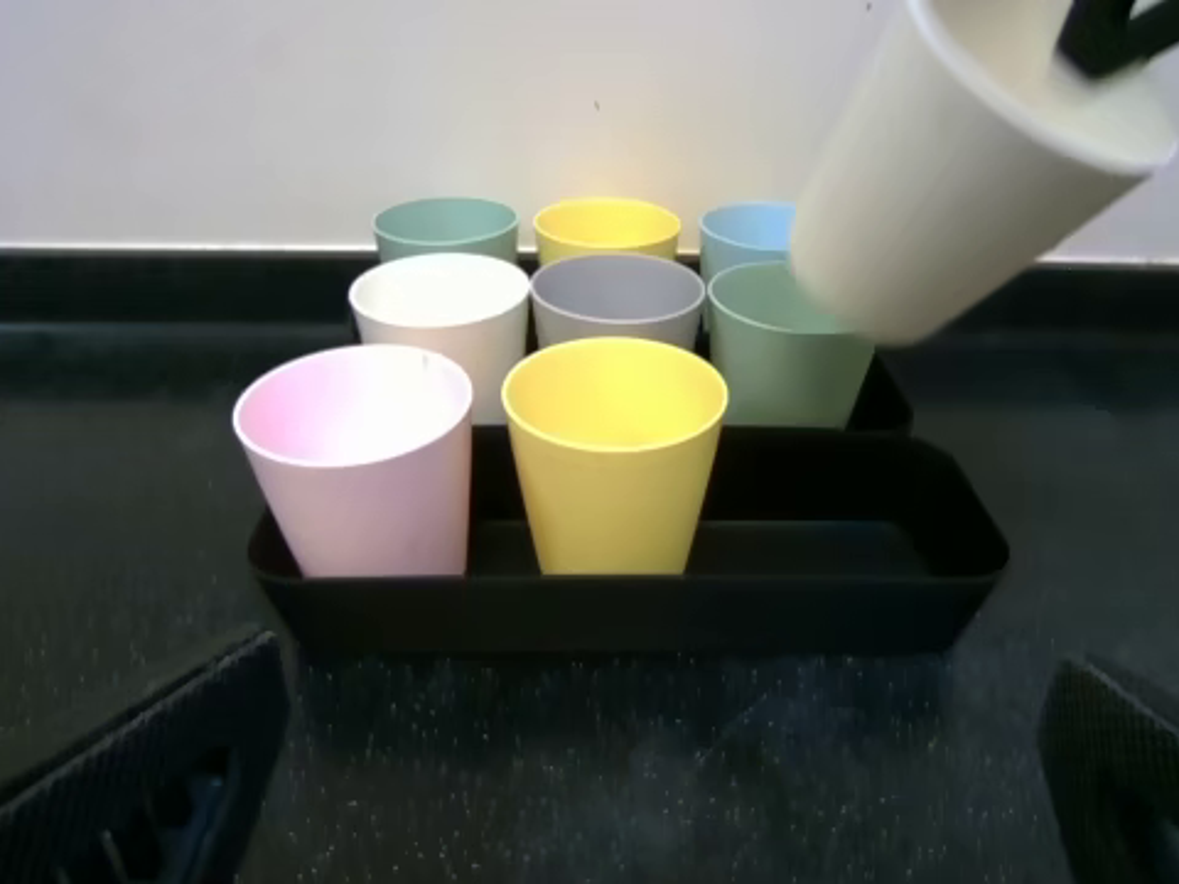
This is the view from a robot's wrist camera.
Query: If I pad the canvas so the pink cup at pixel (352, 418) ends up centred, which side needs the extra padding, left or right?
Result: Left
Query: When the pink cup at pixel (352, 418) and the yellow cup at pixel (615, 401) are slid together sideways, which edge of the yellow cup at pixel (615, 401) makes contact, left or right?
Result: Left
